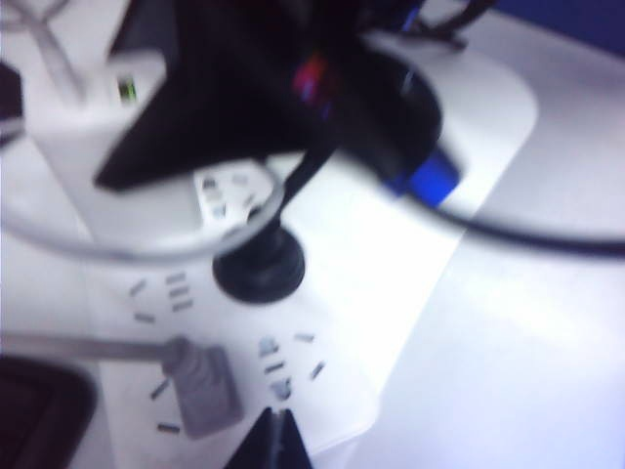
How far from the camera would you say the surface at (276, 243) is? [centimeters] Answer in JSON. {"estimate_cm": 17.3}
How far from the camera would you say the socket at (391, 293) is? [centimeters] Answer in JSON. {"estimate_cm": 21.9}
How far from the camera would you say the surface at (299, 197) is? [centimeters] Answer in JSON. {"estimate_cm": 24.6}
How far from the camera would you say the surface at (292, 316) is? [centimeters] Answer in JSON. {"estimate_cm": 17.7}
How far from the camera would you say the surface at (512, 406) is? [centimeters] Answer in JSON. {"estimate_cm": 19.6}
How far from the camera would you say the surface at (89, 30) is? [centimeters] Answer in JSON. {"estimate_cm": 30.7}
